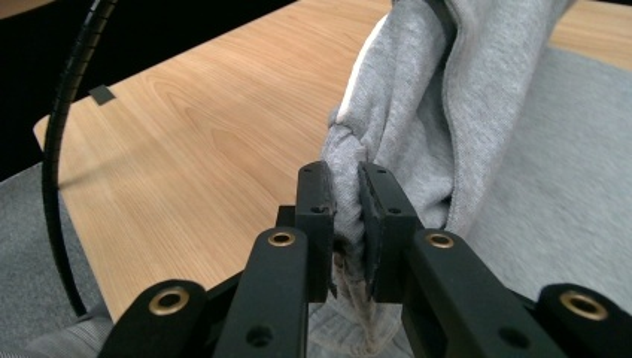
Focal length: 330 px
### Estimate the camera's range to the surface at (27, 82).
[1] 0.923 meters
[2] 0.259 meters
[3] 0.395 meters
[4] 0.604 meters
1

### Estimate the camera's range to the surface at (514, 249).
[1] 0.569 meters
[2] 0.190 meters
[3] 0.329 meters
2

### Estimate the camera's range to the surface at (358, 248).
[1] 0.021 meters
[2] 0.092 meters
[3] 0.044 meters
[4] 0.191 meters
2

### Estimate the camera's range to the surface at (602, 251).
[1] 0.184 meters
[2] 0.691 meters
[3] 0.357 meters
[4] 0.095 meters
1

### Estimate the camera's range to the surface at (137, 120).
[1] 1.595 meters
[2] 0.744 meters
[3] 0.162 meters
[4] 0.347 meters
4

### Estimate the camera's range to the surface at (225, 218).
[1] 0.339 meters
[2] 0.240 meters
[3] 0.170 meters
2

